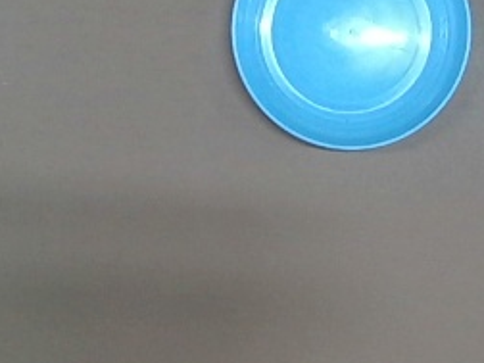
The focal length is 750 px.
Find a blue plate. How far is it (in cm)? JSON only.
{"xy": [350, 14], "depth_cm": 63.1}
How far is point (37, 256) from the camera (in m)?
0.639
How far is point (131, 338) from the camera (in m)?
0.641
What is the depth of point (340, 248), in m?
0.640
